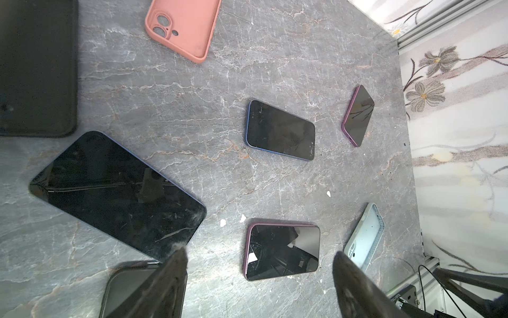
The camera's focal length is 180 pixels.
To crop this photo so the dark phone @ 279,133 is cut out but the purple phone @ 357,117 stays in, which side should be trimmed: left or right?
=> left
To move the view from the purple phone @ 357,117 over to the dark phone @ 279,133, should the frame pan right or left?
=> left
